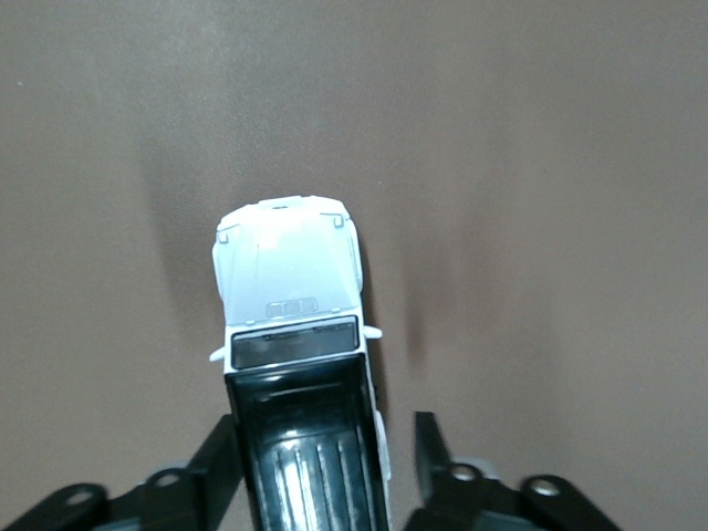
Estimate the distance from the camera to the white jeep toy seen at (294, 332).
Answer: about 5.5 in
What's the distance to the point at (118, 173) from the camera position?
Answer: about 6.5 in
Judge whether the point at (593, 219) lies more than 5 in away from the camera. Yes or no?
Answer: yes
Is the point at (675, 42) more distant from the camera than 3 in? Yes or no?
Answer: yes
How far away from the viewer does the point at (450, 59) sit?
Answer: about 6.7 in
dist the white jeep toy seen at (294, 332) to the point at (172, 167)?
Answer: about 3.3 in
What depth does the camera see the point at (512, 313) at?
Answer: about 7.2 in
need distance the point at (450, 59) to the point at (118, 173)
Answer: about 5.4 in
